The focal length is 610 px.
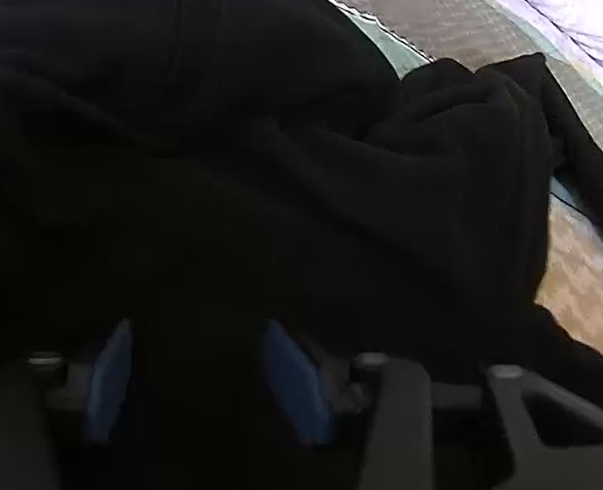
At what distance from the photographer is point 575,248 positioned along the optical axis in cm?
37.7

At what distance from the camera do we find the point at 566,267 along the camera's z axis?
351mm

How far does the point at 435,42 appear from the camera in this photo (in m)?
0.45

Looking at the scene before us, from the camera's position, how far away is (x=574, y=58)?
2.600 feet

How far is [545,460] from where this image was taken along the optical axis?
0.233 ft

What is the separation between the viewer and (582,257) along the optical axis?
0.38m

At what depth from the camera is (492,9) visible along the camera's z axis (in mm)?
630
